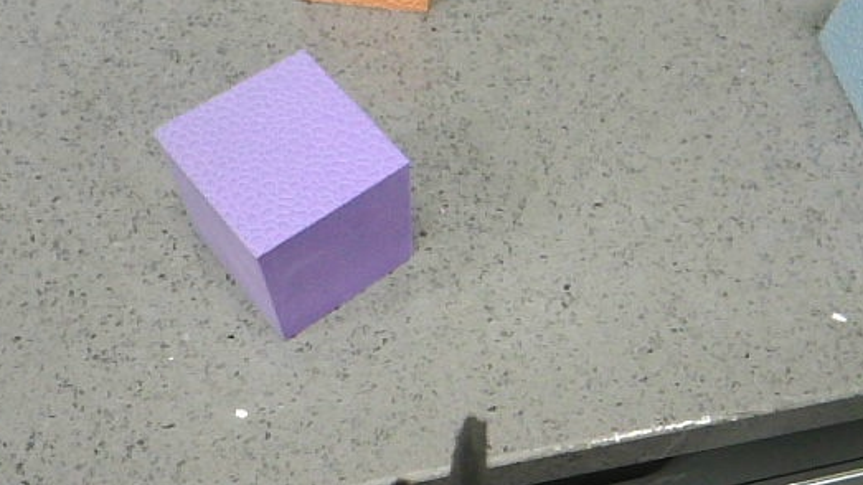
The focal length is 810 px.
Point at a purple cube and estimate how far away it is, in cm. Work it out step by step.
Pixel: (294, 187)
Endpoints: (231, 88), (364, 287)
Size in the image = √((364 − 231)² + (287 − 88)²) = 239 px
Actual size ≈ 8.1 cm
Depth = focal length × actual size ÷ size in the image = 810 × 8.1 ÷ 239 = 27.5 cm
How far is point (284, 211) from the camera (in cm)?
25.1
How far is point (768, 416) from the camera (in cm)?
30.0
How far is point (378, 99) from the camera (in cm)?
34.6
